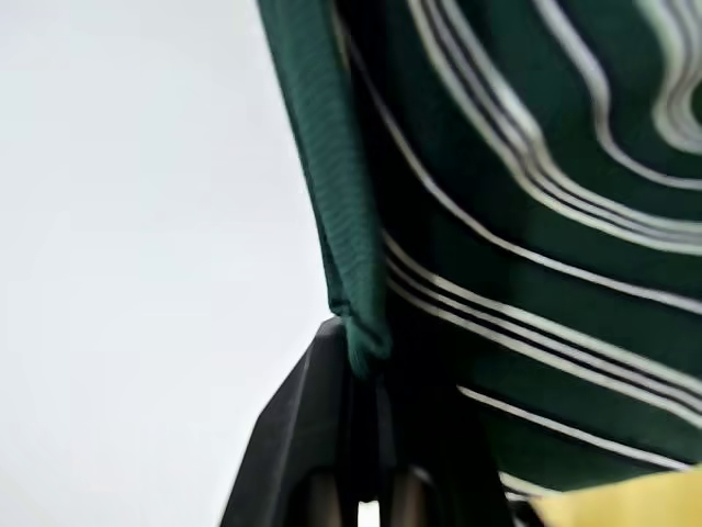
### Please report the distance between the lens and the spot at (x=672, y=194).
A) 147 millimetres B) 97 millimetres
B

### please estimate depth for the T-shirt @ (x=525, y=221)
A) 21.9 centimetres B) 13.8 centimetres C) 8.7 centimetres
C

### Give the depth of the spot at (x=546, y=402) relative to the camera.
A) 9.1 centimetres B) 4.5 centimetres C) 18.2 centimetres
A

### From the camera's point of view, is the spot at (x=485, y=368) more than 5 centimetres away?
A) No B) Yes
B

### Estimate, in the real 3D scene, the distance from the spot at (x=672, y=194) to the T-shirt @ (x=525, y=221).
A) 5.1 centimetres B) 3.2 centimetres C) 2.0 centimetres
A

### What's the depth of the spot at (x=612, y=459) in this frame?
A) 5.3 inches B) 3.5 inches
B

